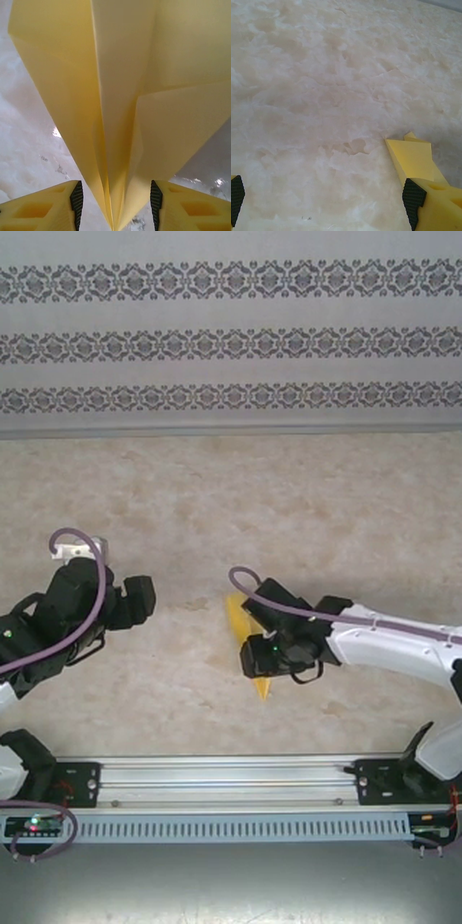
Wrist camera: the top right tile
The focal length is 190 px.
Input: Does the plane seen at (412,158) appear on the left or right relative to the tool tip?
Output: right
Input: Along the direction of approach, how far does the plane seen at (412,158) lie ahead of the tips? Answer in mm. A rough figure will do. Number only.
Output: 169
